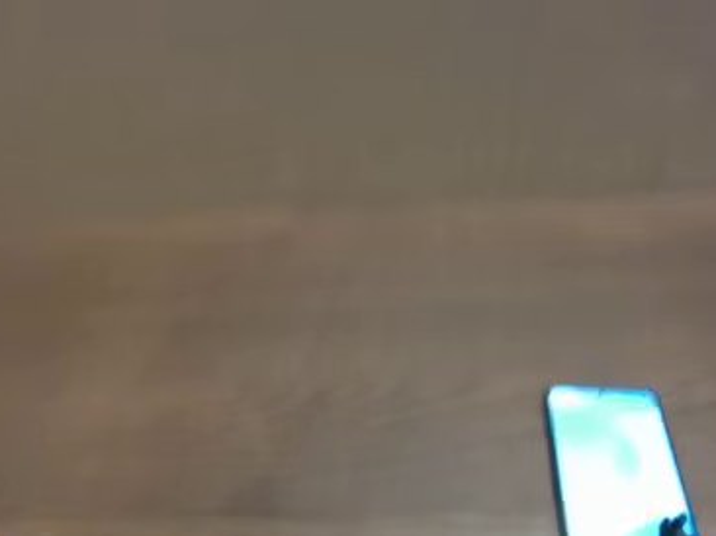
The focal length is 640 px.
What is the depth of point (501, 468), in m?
0.421
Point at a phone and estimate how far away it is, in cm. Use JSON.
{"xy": [621, 491], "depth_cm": 39.3}
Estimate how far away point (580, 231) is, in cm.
59.7
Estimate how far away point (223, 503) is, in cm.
41.8
